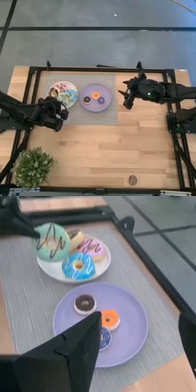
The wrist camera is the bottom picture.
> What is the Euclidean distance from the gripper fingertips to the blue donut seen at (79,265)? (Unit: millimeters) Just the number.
371
